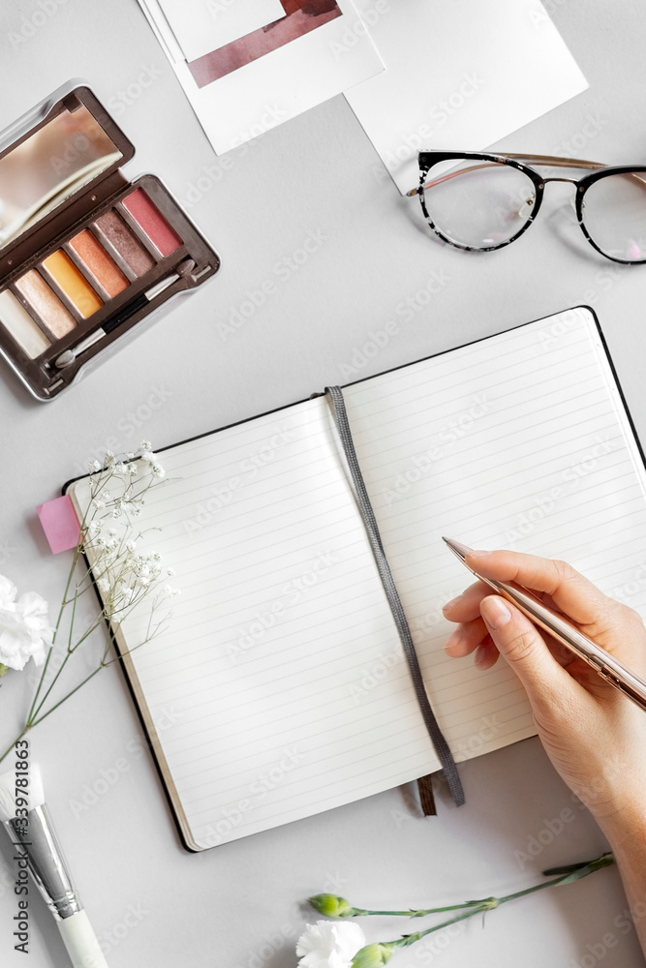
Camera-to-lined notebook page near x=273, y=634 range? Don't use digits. Twenty-two inches
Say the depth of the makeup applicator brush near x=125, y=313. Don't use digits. Twenty-two inches
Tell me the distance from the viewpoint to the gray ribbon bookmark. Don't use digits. Twenty-two inches
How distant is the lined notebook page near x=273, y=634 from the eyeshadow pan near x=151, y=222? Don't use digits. Nine inches
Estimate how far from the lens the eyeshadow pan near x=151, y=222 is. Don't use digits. Twenty-two inches
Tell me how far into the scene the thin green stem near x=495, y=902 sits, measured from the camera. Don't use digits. Twenty-three inches
